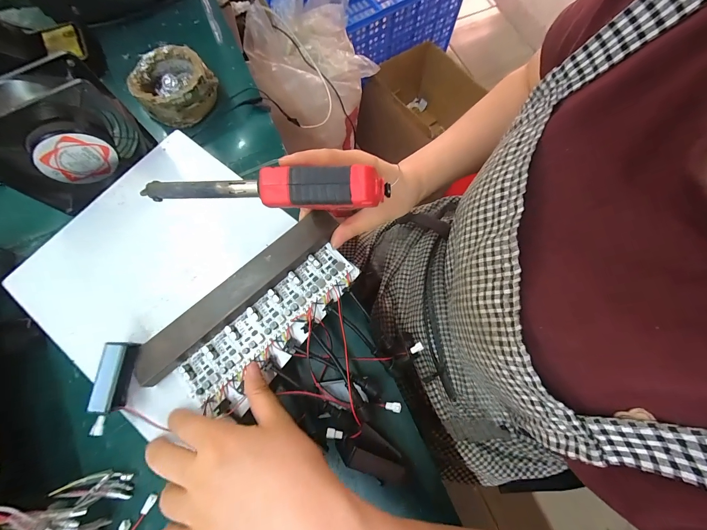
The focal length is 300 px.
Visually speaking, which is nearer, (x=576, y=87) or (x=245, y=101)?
(x=576, y=87)

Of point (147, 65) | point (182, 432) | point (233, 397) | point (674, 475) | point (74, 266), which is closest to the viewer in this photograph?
point (674, 475)

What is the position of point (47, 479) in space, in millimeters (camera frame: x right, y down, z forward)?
(-251, 176, 244)

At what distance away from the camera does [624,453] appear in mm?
149

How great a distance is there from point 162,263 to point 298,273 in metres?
0.13

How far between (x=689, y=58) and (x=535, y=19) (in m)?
1.93

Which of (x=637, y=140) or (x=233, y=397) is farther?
(x=233, y=397)

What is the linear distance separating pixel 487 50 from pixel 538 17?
0.34 meters

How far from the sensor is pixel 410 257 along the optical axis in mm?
423

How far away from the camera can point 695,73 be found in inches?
5.38

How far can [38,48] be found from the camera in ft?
1.18

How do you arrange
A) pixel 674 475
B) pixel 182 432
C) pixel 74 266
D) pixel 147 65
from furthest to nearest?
1. pixel 147 65
2. pixel 74 266
3. pixel 182 432
4. pixel 674 475

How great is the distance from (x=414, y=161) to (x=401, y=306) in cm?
18.4

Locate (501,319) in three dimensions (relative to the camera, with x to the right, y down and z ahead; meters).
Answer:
(0.093, 0.034, 0.187)

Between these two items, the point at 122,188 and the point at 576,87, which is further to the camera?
the point at 122,188

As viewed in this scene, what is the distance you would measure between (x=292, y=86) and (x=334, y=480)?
62.2 centimetres

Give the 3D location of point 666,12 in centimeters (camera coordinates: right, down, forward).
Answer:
(15.7, -12.6, 15.0)

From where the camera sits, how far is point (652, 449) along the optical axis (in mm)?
140

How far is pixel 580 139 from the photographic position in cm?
17.1

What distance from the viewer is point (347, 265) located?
28.1 centimetres

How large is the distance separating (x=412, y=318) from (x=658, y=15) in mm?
302

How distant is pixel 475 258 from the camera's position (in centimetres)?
21.4

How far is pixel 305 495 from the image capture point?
17.3 cm
